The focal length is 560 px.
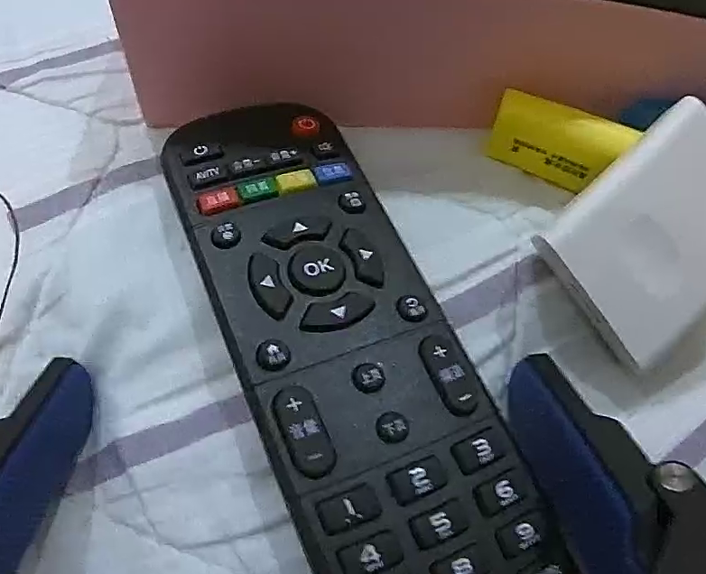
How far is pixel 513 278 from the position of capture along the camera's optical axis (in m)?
0.128

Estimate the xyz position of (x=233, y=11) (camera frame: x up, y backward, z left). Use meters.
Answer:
(0.063, -0.115, 0.027)

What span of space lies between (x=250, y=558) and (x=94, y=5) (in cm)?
18.8

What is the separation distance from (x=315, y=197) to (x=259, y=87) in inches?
1.47

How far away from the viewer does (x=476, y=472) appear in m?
0.096

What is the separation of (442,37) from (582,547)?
114 millimetres

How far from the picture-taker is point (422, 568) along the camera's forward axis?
0.087 m

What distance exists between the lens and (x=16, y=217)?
0.124 metres

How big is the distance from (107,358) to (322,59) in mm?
87

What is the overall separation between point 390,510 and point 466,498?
14 mm

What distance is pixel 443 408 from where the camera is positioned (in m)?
0.102

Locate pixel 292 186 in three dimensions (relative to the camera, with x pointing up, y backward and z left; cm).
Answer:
(2.3, -12.3, 1.3)

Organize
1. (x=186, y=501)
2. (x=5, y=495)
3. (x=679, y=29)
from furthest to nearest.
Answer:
(x=679, y=29) → (x=186, y=501) → (x=5, y=495)

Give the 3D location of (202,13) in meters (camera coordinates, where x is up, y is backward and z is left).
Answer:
(0.063, -0.115, 0.034)

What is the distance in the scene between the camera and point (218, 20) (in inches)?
4.58

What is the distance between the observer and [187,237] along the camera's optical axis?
11.6 centimetres

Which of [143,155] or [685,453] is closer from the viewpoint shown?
[685,453]

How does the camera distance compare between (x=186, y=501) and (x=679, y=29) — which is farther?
(x=679, y=29)

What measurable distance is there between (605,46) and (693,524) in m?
0.115

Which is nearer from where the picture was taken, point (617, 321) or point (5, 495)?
point (5, 495)

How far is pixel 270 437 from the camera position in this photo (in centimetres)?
9.6

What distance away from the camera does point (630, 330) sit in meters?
0.108

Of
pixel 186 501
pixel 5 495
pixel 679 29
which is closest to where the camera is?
pixel 5 495
